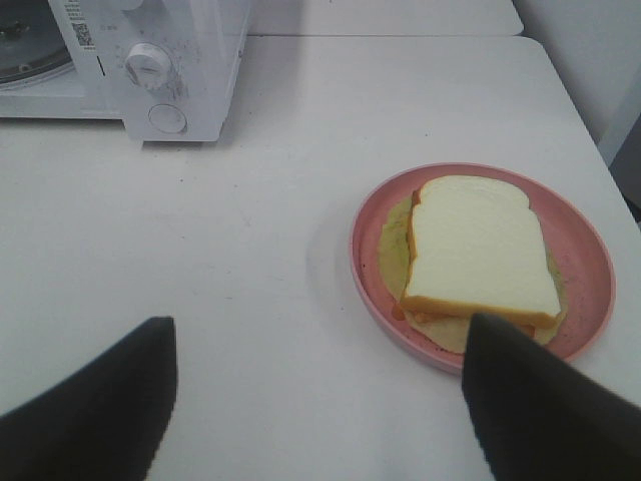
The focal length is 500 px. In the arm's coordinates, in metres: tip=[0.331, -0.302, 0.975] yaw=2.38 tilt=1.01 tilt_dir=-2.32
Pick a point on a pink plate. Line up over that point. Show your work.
Pink plate: pixel (367, 249)
Going straight down, the gripper lands: below the picture
Gap right in the picture ~ 0.043 m
Gap up in the picture ~ 0.191 m
Picture right, in the arm's axes = (cos(yaw), sin(yaw)) = (cos(2.38), sin(2.38)) = (-0.724, 0.690)
Picture up, in the arm's axes = (-sin(yaw), cos(yaw)) = (-0.690, -0.724)
Move = gap right * picture right + gap up * picture up = 0.043 * (-0.724, 0.690) + 0.191 * (-0.690, -0.724) = (-0.163, -0.109) m
Goal = tip + move = (0.331, -0.302) + (-0.163, -0.109) = (0.168, -0.411) m
Distance to move = sqrt((-0.163)**2 + (-0.109)**2) = 0.196 m
Lined up to begin with (within 0.02 m)? 0.196 >= 0.02, so no
